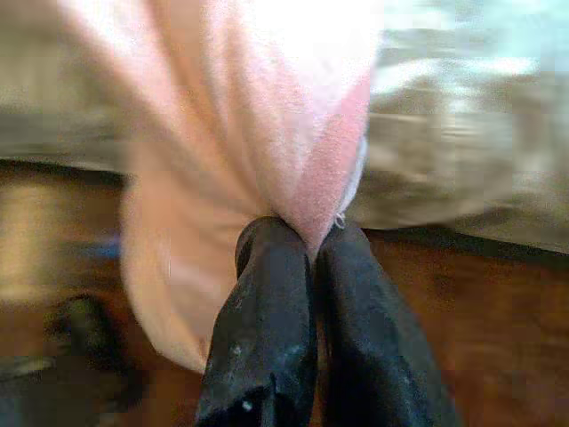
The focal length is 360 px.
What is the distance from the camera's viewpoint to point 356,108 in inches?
2.95

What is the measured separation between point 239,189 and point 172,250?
0.050 m

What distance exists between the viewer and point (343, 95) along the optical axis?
7.5 centimetres

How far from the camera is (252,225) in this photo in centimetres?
7.3

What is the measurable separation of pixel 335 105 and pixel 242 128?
2.2cm

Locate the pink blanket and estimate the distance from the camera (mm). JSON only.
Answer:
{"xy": [293, 133], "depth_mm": 74}

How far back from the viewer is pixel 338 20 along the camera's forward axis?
8.5 cm

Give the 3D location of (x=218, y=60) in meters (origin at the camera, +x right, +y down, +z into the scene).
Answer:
(-0.015, -0.034, 0.080)

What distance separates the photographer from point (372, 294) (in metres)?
0.062

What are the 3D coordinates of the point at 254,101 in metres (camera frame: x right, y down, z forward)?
(-0.006, -0.023, 0.077)

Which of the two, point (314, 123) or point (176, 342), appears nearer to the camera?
point (314, 123)

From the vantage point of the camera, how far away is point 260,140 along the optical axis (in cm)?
7.8

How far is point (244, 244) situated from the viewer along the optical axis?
0.073m

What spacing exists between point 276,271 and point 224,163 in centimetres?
3.9

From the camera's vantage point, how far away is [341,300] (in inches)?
2.46

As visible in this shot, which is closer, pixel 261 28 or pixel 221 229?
pixel 261 28

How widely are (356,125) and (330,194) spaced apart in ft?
0.050
